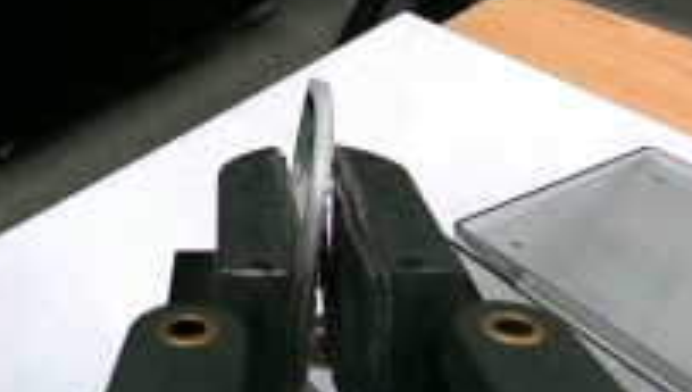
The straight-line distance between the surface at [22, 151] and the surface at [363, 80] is 1.2 m.
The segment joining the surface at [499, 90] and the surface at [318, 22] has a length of 1.4 m.
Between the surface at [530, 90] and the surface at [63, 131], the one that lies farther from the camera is the surface at [63, 131].
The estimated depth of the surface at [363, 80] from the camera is 0.4 m.
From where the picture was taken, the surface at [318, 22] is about 1.7 m away.
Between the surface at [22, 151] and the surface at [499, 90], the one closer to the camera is the surface at [499, 90].
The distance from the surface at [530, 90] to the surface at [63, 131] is 1.3 m.
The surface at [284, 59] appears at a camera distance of 1.6 m.
